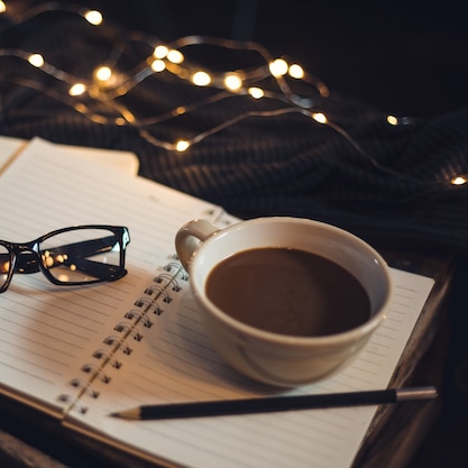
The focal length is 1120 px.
Figure out whether the eyeglasses or the white ceramic coffee cup is nearer the camera. Answer: It's the white ceramic coffee cup.
Is the spot at pixel column 141, row 162 farther from the camera than the black eyeglass frame? Answer: yes
Is the distance from the camera to the spot at pixel column 90, row 144 smaller than the distance from the camera to the spot at pixel column 452, row 226? Answer: no
Is the spot at pixel column 40, row 194 more than 200cm from where the picture was taken? Answer: no
Next, the distance between the eyeglasses at column 10, row 258 and the white ceramic coffee cup at column 269, row 345. Answer: approx 18.4cm
